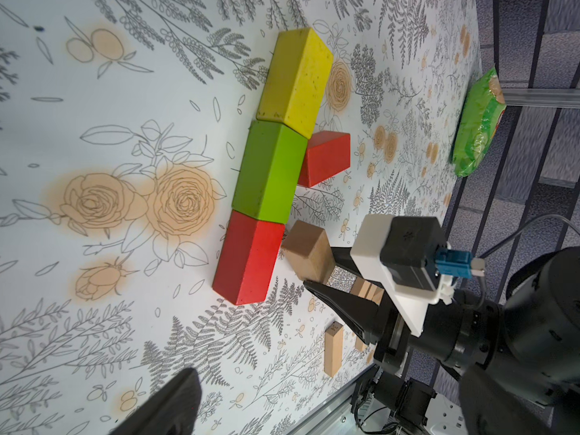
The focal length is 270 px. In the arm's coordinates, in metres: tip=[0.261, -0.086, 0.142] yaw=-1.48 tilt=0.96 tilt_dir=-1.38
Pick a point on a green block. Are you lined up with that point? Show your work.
Green block: pixel (275, 145)
Where the gripper would land, going straight down: (157, 268)
Gap right in the image ~ 0.072 m
Gap up in the image ~ 0.063 m
Image right, in the arm's axes = (cos(yaw), sin(yaw)) = (cos(-1.48), sin(-1.48)) = (0.091, -0.996)
Image up, in the arm's axes = (-sin(yaw), cos(yaw)) = (0.996, 0.091)
Move = gap right * image right + gap up * image up = 0.072 * (0.091, -0.996) + 0.063 * (0.996, 0.091) = (0.069, -0.066) m
Target = tip + move = (0.261, -0.086) + (0.069, -0.066) = (0.330, -0.152) m
Length of the move = sqrt(0.069**2 + (-0.066)**2) = 0.095 m
Lined up (within 0.02 m)? 0.095 >= 0.02, so no
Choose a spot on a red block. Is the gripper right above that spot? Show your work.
Red block: pixel (254, 238)
Where the gripper would land, going straight down: (157, 268)
Gap right in the image ~ 0.050 m
Gap up in the image ~ 0.009 m
Image right, in the arm's axes = (cos(yaw), sin(yaw)) = (cos(-1.48), sin(-1.48)) = (0.091, -0.996)
Image up, in the arm's axes = (-sin(yaw), cos(yaw)) = (0.996, 0.091)
Move = gap right * image right + gap up * image up = 0.050 * (0.091, -0.996) + 0.009 * (0.996, 0.091) = (0.014, -0.049) m
Target = tip + move = (0.261, -0.086) + (0.014, -0.049) = (0.275, -0.135) m
Length of the move = sqrt(0.014**2 + (-0.049)**2) = 0.051 m
Lined up (within 0.02 m)? 0.051 >= 0.02, so no
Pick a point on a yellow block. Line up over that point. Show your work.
Yellow block: pixel (302, 61)
Where the gripper would land, going straight down: (157, 268)
Gap right in the image ~ 0.096 m
Gap up in the image ~ 0.110 m
Image right, in the arm's axes = (cos(yaw), sin(yaw)) = (cos(-1.48), sin(-1.48)) = (0.091, -0.996)
Image up, in the arm's axes = (-sin(yaw), cos(yaw)) = (0.996, 0.091)
Move = gap right * image right + gap up * image up = 0.096 * (0.091, -0.996) + 0.110 * (0.996, 0.091) = (0.118, -0.086) m
Target = tip + move = (0.261, -0.086) + (0.118, -0.086) = (0.379, -0.172) m
Length of the move = sqrt(0.118**2 + (-0.086)**2) = 0.146 m
Lined up already (within 0.02 m)? 0.146 >= 0.02, so no
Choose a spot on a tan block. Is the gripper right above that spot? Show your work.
Tan block: pixel (334, 334)
Where the gripper would land, going straight down: (157, 268)
Gap right in the image ~ 0.178 m
Gap up in the image ~ -0.176 m
Image right, in the arm's axes = (cos(yaw), sin(yaw)) = (cos(-1.48), sin(-1.48)) = (0.091, -0.996)
Image up, in the arm's axes = (-sin(yaw), cos(yaw)) = (0.996, 0.091)
Move = gap right * image right + gap up * image up = 0.178 * (0.091, -0.996) + (-0.176) * (0.996, 0.091) = (-0.159, -0.193) m
Target = tip + move = (0.261, -0.086) + (-0.159, -0.193) = (0.102, -0.279) m
Length of the move = sqrt((-0.159)**2 + (-0.193)**2) = 0.250 m
Lined up (within 0.02 m)? 0.250 >= 0.02, so no
